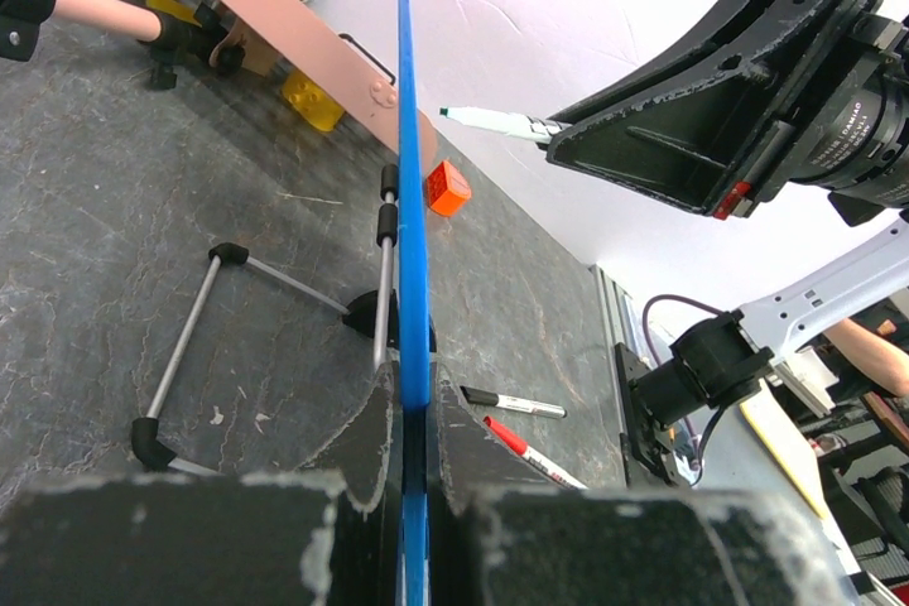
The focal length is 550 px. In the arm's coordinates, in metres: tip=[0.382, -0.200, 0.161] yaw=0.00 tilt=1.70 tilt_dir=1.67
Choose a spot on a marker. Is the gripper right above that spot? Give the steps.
Marker: at (537, 409)
Where the gripper would land: (208, 569)
Gap right in the picture ≈ 0.240 m
Gap up in the picture ≈ 0.202 m
Picture right, in the arm's axes = (cos(yaw), sin(yaw)) = (cos(0.00), sin(0.00)) = (1.000, 0.000)
Picture up, in the arm's axes = (-sin(yaw), cos(yaw)) = (0.000, 1.000)
Move = gap right × picture right + gap up × picture up = 0.240 × (1.000, 0.000) + 0.202 × (0.000, 1.000) = (0.240, 0.202) m
Target = tip + move = (0.382, -0.200) + (0.240, 0.202) = (0.622, 0.002) m
Length of the move = √(0.240² + 0.202²) = 0.314 m
Lined up (within 0.02 m)? 0.314 ≥ 0.02, so no
